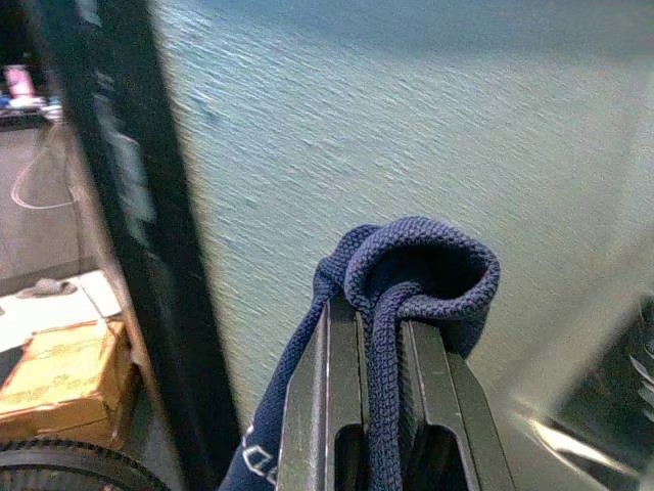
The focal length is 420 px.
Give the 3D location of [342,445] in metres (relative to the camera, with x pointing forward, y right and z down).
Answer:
(0.066, 0.002, 0.032)

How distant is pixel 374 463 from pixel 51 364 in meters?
1.46

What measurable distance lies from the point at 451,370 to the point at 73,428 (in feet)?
4.42

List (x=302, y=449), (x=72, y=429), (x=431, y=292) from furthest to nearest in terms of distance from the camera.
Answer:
(x=72, y=429) > (x=431, y=292) > (x=302, y=449)

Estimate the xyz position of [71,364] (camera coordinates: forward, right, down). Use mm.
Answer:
(1220, -757, 363)

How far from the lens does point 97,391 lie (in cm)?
113.4

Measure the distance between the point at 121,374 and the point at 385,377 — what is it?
55.68 inches

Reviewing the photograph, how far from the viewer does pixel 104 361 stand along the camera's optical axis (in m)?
1.23

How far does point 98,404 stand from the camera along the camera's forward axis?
1117 millimetres

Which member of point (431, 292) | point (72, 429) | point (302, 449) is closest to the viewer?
point (302, 449)

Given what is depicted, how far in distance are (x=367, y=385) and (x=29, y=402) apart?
136.1 centimetres

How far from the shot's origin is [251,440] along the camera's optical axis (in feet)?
0.35

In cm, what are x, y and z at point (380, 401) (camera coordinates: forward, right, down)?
(7.3, 0.9, 2.8)

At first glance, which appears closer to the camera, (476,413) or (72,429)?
(476,413)

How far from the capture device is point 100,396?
3.711 feet

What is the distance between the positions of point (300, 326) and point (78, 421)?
129.9cm

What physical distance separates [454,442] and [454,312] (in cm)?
2.3

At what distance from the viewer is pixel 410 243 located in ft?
0.28

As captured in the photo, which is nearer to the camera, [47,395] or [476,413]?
[476,413]

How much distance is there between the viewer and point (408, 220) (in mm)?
88

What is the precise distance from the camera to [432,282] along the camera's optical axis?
0.286ft

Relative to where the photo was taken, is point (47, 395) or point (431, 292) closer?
point (431, 292)

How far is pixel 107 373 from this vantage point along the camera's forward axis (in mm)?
1213
